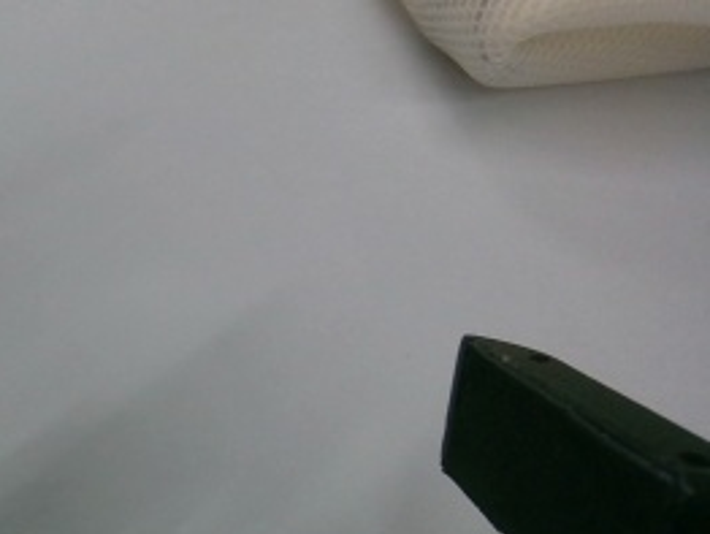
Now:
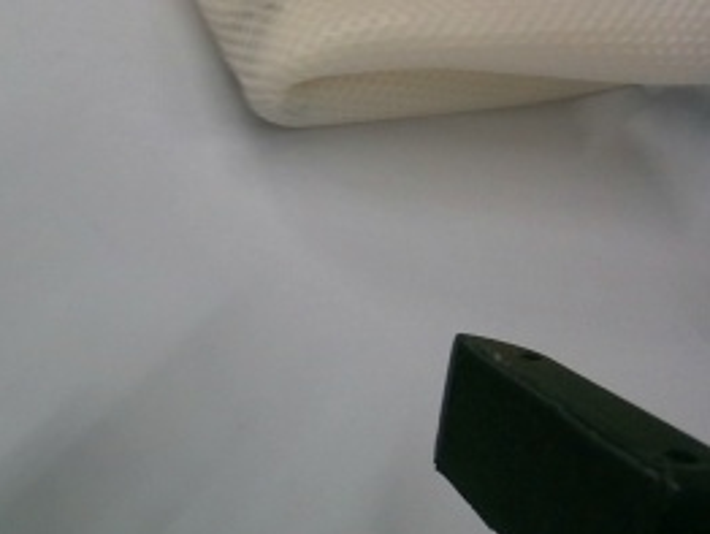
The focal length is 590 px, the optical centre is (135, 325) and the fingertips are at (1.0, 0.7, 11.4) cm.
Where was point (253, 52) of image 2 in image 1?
[482, 7]
